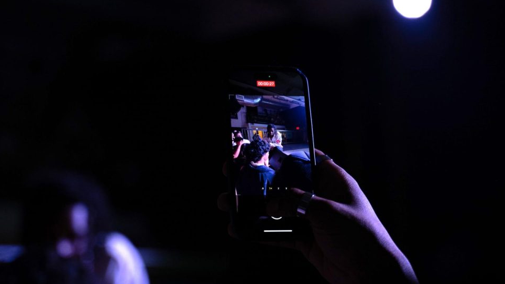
The smartphone at 267,148 is how far from the camera? Tell me briefly.
I'd say 0.399 meters.
The spot at 254,210 is how far from the camera? Tell me briefly.
I'd say 0.388 meters.
The spot at 286,180 is how far from the camera? Tell me briefly.
I'd say 0.400 meters.
The spot at 300,112 is how far from the camera? Tell me briefly.
I'd say 0.417 meters.
The spot at 293,109 is how far from the camera? Tell me briefly.
I'd say 0.416 meters.
The smartphone at 267,148 and the spot at 286,180: distance? Tell me briefly.
0.031 meters
